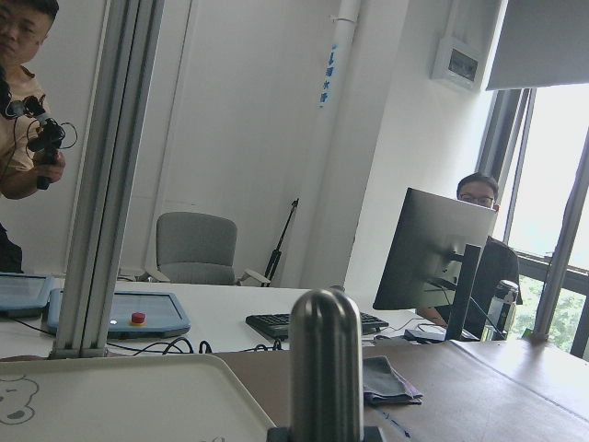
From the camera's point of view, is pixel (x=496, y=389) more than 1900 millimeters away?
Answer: no
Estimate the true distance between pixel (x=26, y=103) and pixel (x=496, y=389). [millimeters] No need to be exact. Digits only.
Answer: 1259
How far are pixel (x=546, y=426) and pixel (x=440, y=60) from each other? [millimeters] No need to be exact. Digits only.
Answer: 2274
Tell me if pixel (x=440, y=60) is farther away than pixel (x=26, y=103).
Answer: yes
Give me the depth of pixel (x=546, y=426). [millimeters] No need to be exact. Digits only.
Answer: 698
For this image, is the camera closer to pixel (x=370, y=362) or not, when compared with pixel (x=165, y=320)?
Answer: yes
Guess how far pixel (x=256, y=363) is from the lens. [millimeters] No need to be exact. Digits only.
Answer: 712
